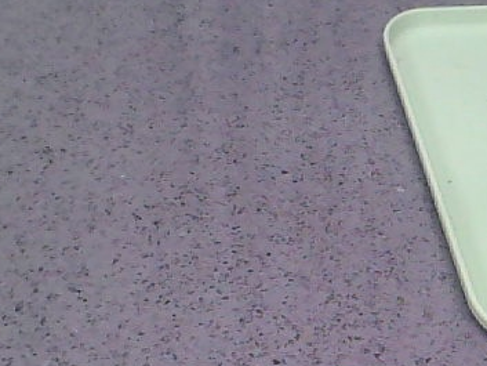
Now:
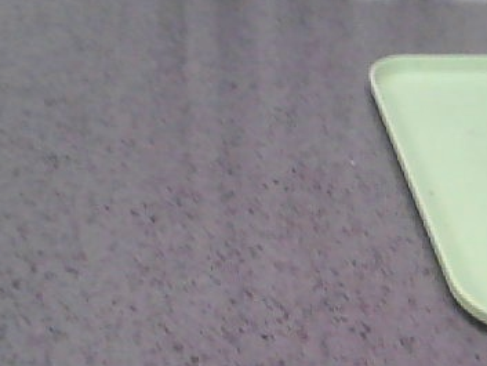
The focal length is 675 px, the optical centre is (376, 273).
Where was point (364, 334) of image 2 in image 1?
[379, 356]
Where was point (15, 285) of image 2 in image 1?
[18, 309]
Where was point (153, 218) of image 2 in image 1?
[157, 223]
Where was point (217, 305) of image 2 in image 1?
[226, 326]
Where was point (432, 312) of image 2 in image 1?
[448, 327]
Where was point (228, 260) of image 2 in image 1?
[236, 270]
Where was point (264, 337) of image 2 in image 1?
[275, 363]
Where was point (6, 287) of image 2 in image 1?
[9, 313]
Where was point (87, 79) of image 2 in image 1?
[78, 47]
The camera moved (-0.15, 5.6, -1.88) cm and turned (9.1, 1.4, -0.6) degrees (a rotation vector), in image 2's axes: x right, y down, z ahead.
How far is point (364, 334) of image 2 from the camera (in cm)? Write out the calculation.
Same point in image 1: (379, 356)
Lens distortion: small
With the camera's turn undone = (379, 356) rotated by (-9.1, -1.4, 0.6) degrees = (361, 468)
Parallax in y = 468 − 334 = 134 px
Pixels from centre = 468 − 273 = 195 px
Depth = (focal length × move down − pixels from centre × move ahead) / parallax = (675 × 5.6 − 195 × (-1.88)) / 134 = (3780 − (-366.6)) / 134 = 4146.6 / 134 = 30.9 cm
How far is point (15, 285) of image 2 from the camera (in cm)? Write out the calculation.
Same point in image 1: (18, 309)
Lens distortion: small
With the camera's turn undone = (18, 309) rotated by (-9.1, -1.4, 0.6) degrees = (-12, 416)
Parallax in y = 416 − 285 = 131 px
Pixels from centre = 416 − 273 = 143 px
Depth = (focal length × move down − pixels from centre × move ahead) / parallax = (675 × 5.6 − 143 × (-1.88)) / 131 = (3780 − (-268.84)) / 131 = 4048.84 / 131 = 30.9 cm
